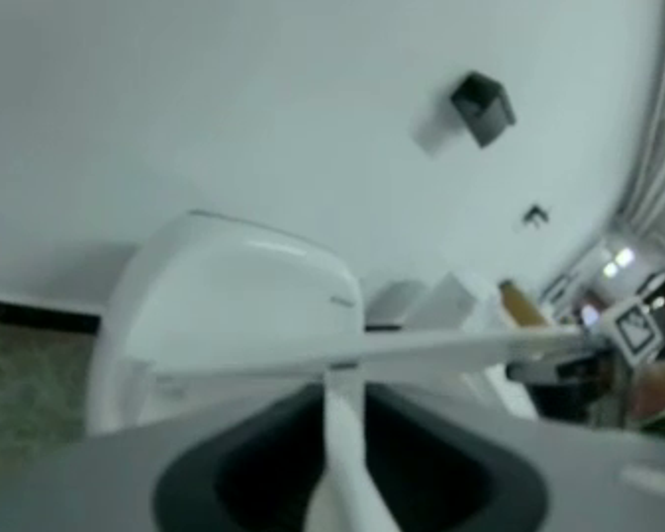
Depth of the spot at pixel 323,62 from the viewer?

Estimated at 46 centimetres.

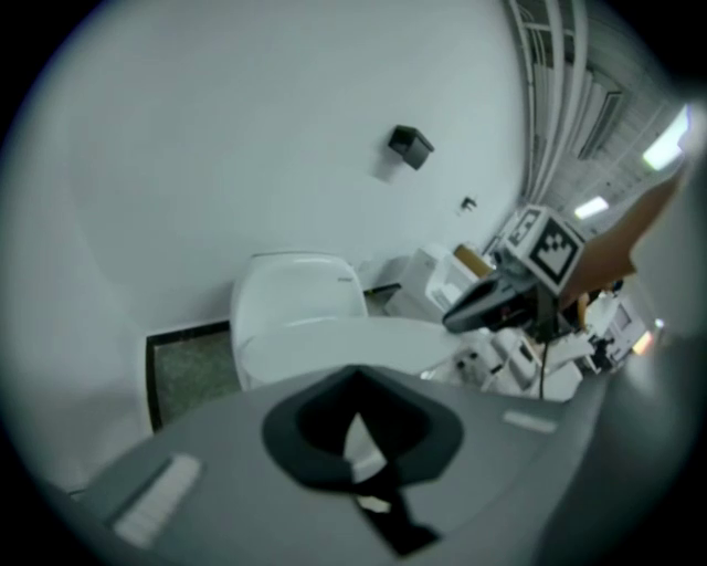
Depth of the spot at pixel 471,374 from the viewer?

Estimated at 111 centimetres.

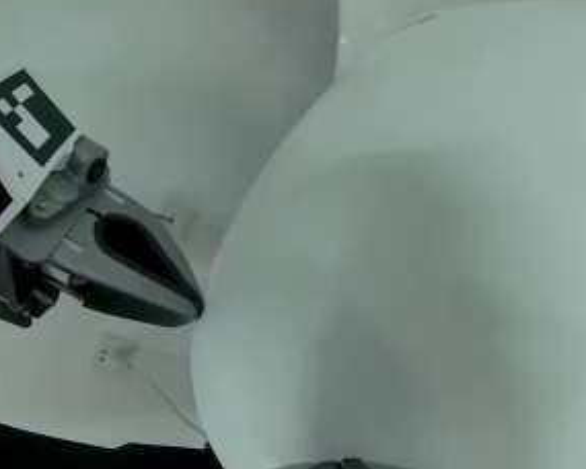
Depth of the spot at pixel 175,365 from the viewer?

Estimated at 69 centimetres.

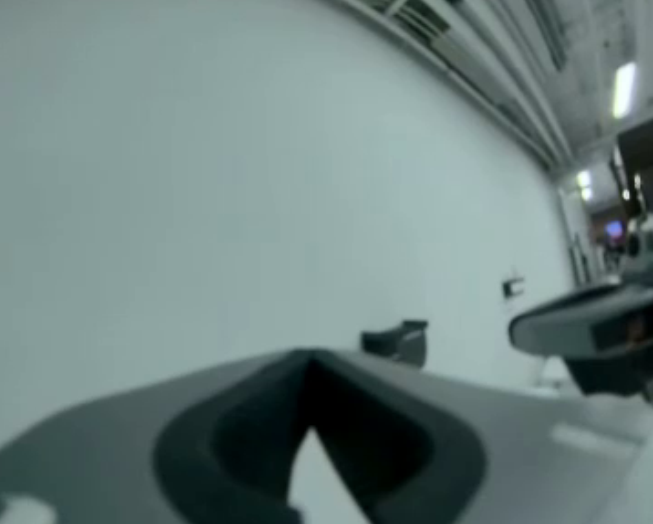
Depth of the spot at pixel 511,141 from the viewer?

Estimated at 242 centimetres.

